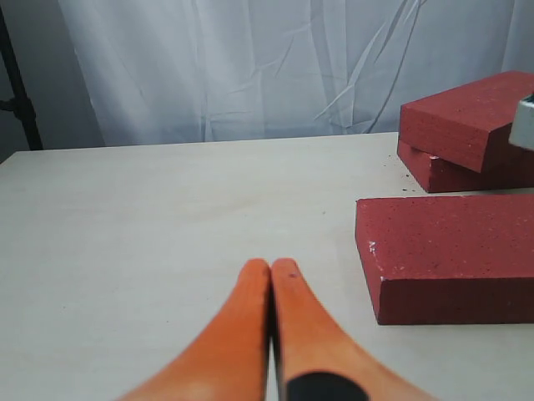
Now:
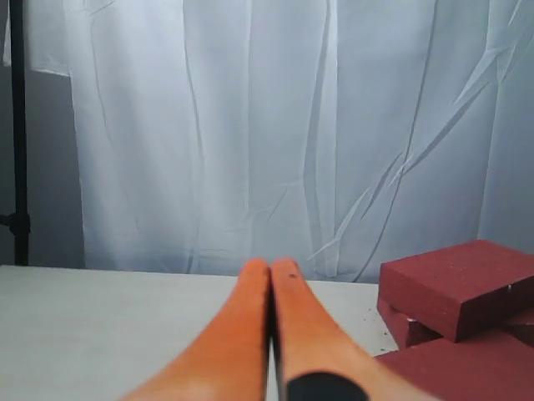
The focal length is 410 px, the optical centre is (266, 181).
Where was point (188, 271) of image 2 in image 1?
[203, 137]
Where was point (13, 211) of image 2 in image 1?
[13, 96]
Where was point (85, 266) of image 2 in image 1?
[102, 141]
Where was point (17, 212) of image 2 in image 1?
[17, 97]
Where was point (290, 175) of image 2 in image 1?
[297, 21]
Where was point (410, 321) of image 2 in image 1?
[432, 159]
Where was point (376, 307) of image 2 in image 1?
[396, 153]
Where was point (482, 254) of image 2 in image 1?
[511, 82]
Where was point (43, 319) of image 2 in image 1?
[69, 194]
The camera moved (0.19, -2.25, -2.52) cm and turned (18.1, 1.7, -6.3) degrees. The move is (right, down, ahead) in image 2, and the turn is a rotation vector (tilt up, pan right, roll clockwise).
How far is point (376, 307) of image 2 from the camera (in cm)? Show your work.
Same point in image 1: (396, 153)
Lens distortion: small
Corrected for the turn = (396, 153) rotated by (-18.1, -1.7, 6.3) degrees = (382, 299)
Disparity in y = 299 - 307 = -8 px, too small to triangulate
Depth by eye ~ 63.0 cm
